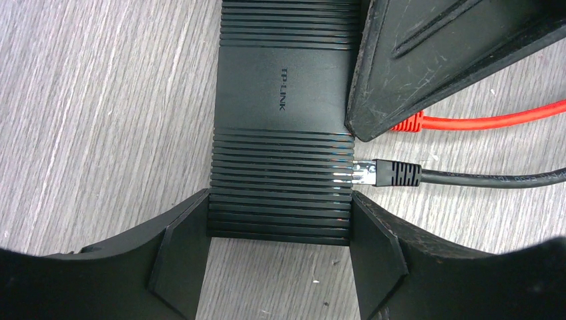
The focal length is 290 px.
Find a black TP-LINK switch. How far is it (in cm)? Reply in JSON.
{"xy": [284, 150], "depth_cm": 13.0}
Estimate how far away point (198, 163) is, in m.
0.158
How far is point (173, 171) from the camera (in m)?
0.158
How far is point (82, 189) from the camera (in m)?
0.158
